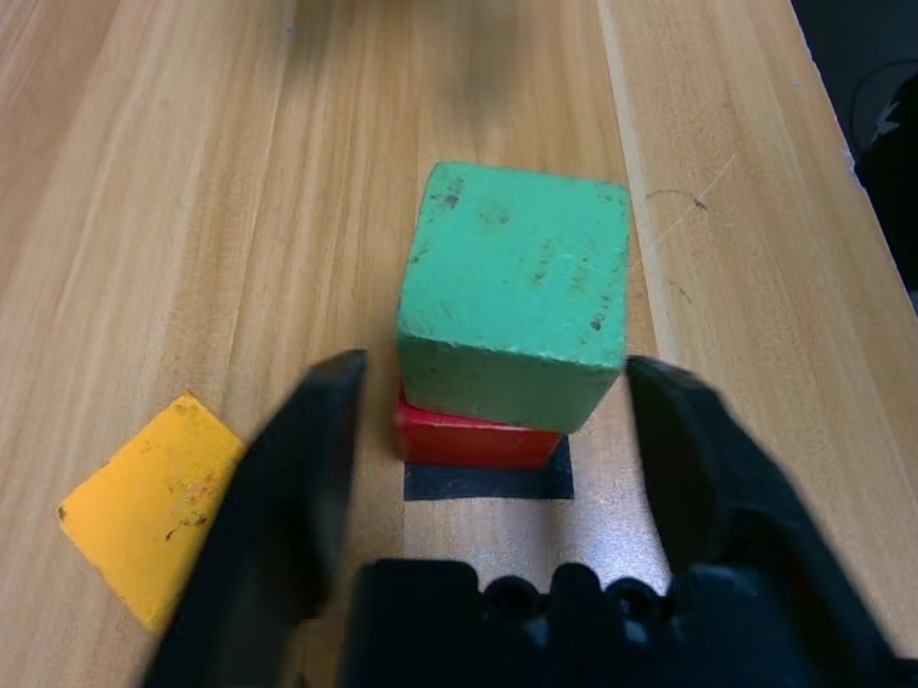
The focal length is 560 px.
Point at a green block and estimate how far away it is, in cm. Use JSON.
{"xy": [511, 326], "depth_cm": 9.2}
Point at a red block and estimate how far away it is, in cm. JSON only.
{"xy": [435, 437], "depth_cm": 14.1}
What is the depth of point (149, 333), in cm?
18.4
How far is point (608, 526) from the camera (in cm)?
16.0
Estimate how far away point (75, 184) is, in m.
0.212
